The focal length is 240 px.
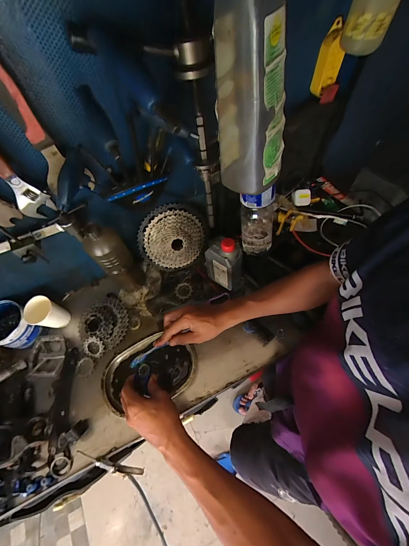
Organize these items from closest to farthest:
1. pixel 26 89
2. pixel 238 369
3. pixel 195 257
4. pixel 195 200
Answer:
pixel 26 89 → pixel 238 369 → pixel 195 200 → pixel 195 257

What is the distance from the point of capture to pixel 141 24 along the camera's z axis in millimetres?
307

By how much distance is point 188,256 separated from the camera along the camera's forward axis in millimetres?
679

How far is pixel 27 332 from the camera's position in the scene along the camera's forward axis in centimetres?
58.8

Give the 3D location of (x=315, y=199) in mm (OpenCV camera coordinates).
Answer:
(318, -210, 686)

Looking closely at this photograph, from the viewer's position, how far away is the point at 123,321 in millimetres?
621

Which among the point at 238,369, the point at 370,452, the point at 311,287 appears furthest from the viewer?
the point at 238,369

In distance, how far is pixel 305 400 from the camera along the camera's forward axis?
1.248ft

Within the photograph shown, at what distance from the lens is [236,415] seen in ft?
4.045

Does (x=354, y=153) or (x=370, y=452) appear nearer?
(x=370, y=452)

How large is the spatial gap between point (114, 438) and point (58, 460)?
0.118 m

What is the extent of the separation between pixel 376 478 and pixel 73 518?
1.512 metres

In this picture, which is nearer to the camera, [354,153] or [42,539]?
[354,153]

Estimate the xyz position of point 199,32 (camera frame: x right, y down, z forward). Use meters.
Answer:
(-0.007, -0.344, 0.344)

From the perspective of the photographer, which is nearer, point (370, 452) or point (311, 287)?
point (370, 452)

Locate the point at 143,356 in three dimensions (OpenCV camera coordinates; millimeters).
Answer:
(-122, 167, 481)

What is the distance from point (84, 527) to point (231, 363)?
1205mm

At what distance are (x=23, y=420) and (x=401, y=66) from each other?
1.165 meters

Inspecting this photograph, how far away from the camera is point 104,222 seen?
567 millimetres

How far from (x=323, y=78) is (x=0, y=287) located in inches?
33.58

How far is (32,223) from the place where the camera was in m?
0.478

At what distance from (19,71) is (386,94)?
76.8 cm

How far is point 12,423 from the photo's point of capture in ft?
1.734
